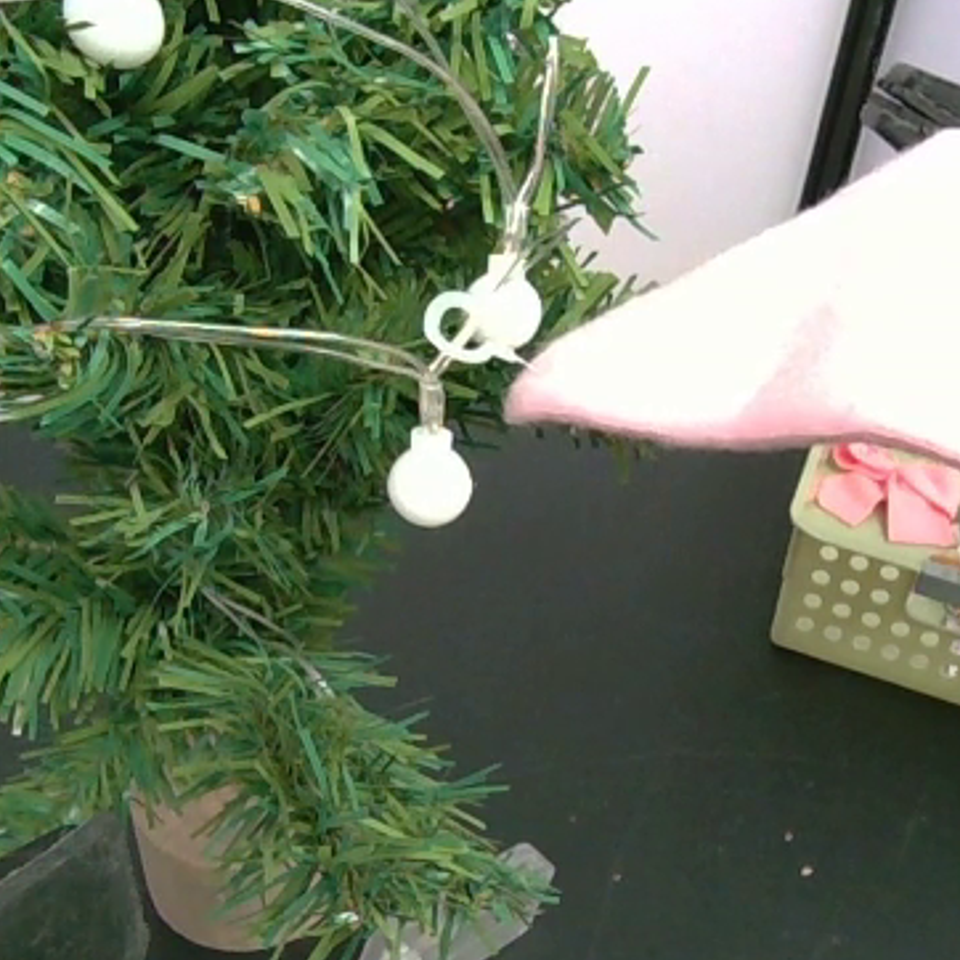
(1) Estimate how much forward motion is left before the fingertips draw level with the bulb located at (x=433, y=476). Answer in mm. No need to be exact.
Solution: 105
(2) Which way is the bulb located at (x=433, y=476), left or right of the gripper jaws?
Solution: left
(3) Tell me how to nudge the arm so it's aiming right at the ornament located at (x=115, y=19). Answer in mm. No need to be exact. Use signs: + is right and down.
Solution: -83, -74
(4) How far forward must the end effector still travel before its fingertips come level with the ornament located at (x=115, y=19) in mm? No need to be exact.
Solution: 113
